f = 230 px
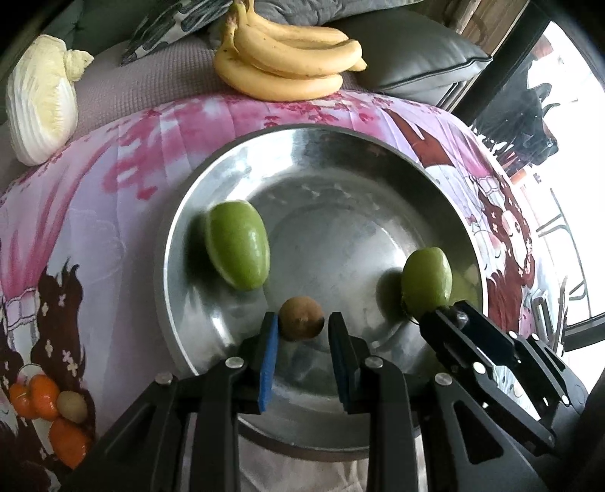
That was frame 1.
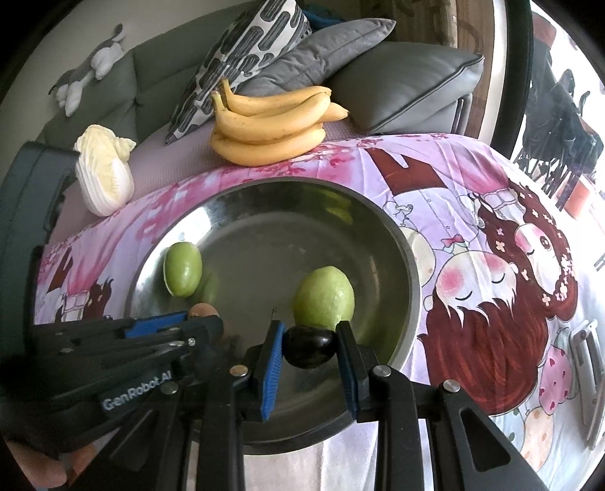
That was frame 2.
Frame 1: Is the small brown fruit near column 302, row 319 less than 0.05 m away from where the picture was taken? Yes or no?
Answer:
No
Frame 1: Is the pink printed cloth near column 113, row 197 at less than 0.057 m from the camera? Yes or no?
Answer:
No
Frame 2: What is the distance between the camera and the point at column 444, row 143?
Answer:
The camera sees the point at column 444, row 143 at a depth of 0.300 m.
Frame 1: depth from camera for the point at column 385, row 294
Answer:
The point at column 385, row 294 lies at roughly 0.164 m from the camera.
